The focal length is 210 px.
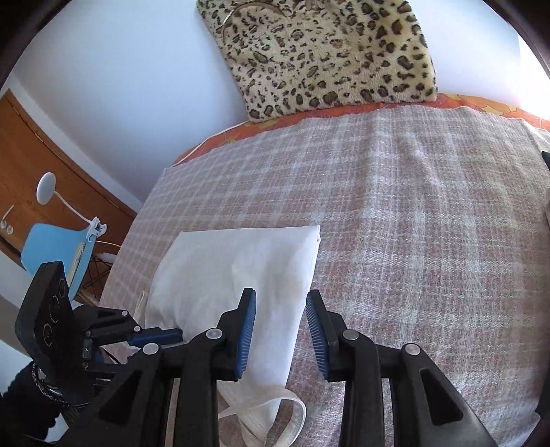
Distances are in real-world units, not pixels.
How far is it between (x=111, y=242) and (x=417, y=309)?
178.4 centimetres

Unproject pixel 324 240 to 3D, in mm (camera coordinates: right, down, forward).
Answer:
(41, 1, 179)

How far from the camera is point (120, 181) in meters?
1.277

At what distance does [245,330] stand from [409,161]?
0.205m

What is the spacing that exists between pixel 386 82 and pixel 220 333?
351 millimetres

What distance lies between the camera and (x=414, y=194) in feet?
0.508

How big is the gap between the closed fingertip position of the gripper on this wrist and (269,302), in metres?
0.032

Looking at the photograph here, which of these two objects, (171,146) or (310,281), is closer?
(310,281)

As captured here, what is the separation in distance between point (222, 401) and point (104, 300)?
47.4 cm

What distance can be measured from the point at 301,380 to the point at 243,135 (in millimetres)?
424

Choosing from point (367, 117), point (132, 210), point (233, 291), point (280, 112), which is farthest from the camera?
point (132, 210)

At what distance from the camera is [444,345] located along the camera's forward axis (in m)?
0.093

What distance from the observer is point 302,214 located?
0.673ft

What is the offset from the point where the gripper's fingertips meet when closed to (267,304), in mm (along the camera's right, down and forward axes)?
(-9, 14, 29)

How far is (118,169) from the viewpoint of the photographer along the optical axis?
111.2 centimetres

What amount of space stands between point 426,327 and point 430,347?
15mm

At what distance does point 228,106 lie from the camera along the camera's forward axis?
19.72 inches

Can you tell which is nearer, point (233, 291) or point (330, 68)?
point (233, 291)

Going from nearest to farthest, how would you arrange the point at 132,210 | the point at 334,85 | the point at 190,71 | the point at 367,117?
the point at 367,117
the point at 334,85
the point at 190,71
the point at 132,210

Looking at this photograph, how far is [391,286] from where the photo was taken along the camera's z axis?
13.3 centimetres

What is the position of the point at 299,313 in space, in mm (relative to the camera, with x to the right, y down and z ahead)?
(17, 55, 149)

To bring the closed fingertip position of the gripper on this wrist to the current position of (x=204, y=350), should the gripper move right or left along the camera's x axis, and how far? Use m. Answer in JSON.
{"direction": "left", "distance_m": 0.027}

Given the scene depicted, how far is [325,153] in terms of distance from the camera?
0.772ft

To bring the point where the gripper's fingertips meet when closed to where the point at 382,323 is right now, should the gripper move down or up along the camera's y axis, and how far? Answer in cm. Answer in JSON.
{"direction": "down", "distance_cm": 2.1}

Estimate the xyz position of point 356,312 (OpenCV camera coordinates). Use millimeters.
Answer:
(56, 52, 136)

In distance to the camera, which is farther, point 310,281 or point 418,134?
point 418,134

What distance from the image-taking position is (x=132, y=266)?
36.7 centimetres
